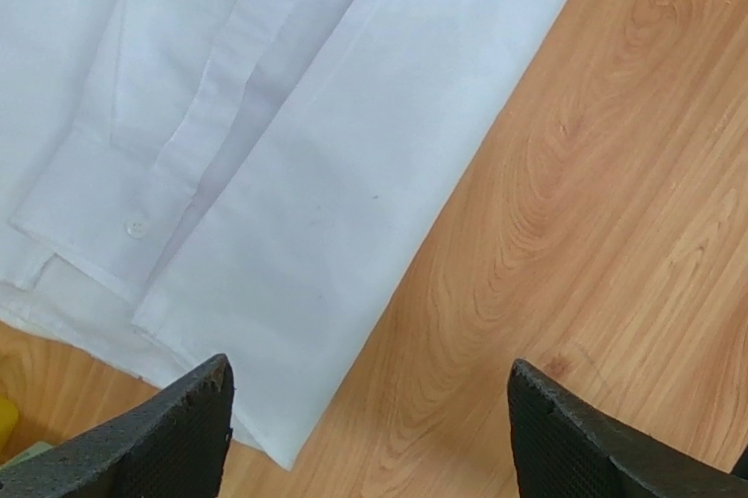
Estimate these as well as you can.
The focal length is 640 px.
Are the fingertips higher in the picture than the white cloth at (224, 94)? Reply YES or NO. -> NO.
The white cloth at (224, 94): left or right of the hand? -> Left, no doubt.
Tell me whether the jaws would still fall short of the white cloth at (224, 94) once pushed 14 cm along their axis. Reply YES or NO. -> YES.
